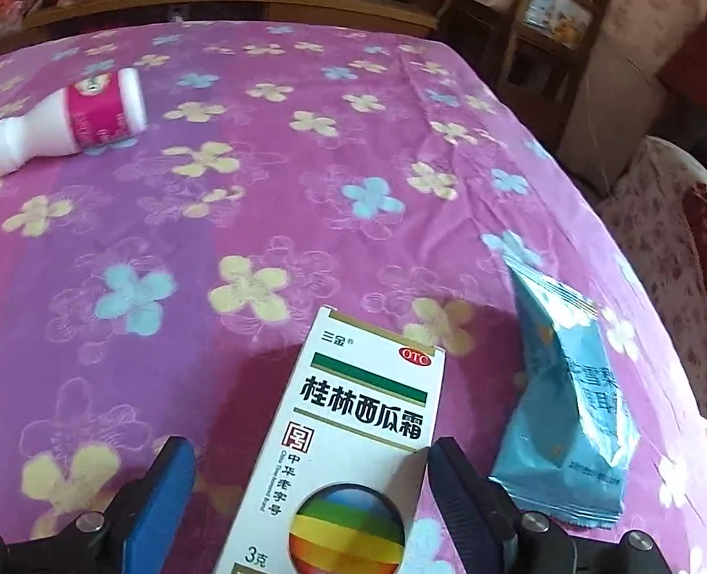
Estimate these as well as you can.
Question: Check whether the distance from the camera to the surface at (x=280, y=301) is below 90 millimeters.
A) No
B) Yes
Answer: A

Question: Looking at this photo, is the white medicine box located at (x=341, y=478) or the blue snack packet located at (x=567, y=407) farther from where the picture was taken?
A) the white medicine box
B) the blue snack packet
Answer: B

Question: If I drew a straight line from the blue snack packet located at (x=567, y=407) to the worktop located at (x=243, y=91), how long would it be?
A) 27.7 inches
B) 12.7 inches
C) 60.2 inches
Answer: B

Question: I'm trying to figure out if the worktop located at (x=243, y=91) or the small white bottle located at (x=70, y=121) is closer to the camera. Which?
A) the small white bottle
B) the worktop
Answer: A

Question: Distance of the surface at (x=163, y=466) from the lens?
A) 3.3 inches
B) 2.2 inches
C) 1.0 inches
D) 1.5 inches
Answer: A

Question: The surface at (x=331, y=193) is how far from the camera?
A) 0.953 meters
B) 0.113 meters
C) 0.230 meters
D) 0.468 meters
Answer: C

